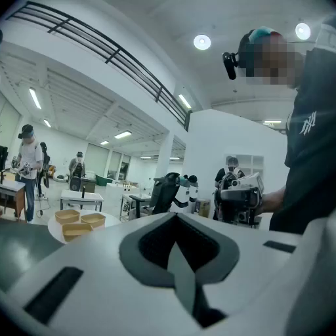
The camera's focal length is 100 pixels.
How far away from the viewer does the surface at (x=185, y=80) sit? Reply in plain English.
3.10 m from the camera.
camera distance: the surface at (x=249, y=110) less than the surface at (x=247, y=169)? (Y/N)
N
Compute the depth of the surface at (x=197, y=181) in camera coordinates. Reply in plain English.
Roughly 2.77 m from the viewpoint.
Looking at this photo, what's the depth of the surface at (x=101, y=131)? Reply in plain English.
I'd estimate 3.99 m.
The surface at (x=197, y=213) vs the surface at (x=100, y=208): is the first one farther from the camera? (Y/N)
Y
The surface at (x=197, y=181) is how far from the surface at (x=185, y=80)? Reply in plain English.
Approximately 3.86 m.
